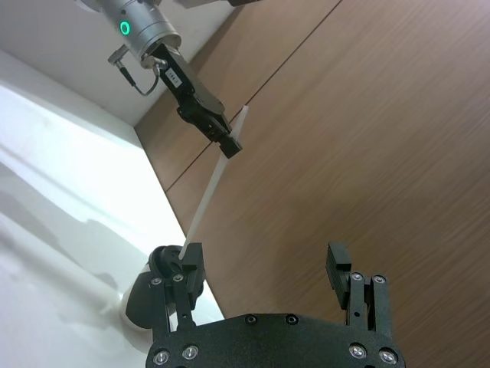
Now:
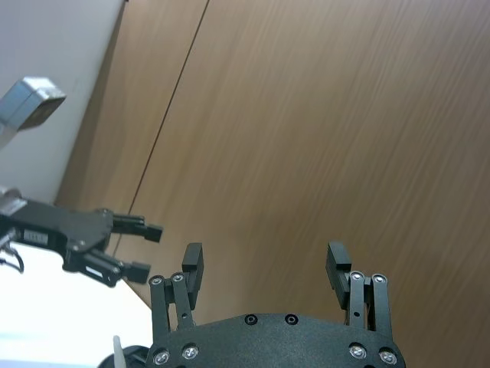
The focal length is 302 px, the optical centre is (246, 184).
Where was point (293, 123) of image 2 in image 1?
[386, 125]
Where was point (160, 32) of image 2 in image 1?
[288, 10]
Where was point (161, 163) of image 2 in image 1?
[245, 122]
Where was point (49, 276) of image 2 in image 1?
[119, 177]
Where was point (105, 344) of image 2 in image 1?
[147, 247]
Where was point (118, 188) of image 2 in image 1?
[196, 132]
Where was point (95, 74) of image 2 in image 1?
[214, 29]
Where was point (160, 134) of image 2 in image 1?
[254, 97]
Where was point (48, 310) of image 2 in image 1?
[114, 201]
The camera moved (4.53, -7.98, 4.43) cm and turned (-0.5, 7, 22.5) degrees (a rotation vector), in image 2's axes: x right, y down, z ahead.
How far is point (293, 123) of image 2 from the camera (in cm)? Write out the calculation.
Same point in image 1: (386, 125)
Lens distortion: small
With the camera's turn undone = (386, 125) rotated by (0.5, -7, -22.5) degrees = (313, 85)
Shift in y = 85 − 123 = -38 px
Pixels from centre = 85 − 184 = -99 px
Depth = (focal length × move down − pixels from centre × move ahead) ÷ shift = (302 × (-7.98) − (-99) × 4.43) ÷ (-38) = (-2409.96 − (-438.57)) ÷ (-38) = -1971.39 ÷ (-38) = 51.9 cm
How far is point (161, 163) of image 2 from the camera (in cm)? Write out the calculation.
Same point in image 1: (245, 122)
Lens distortion: small
With the camera's turn undone = (245, 122) rotated by (0.5, -7, -22.5) degrees = (184, 131)
Shift in y = 131 − 163 = -32 px
Pixels from centre = 131 − 184 = -53 px
Depth = (focal length × move down − pixels from centre × move ahead) ÷ shift = (302 × (-7.98) − (-53) × 4.43) ÷ (-32) = (-2409.96 − (-234.79)) ÷ (-32) = -2175.17 ÷ (-32) = 68.0 cm
